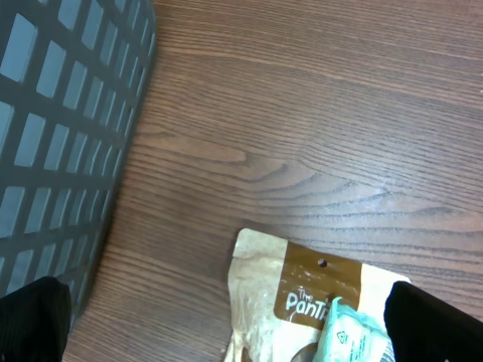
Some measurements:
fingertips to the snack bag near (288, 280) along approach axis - 14.0 centimetres
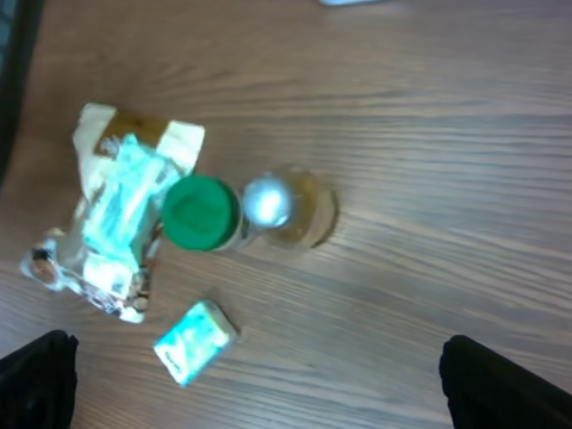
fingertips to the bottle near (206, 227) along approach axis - 22.1 centimetres
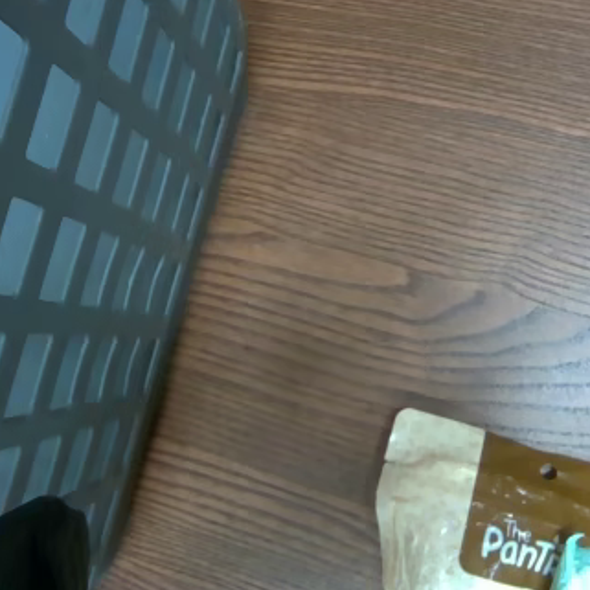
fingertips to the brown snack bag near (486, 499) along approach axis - 13.8 centimetres
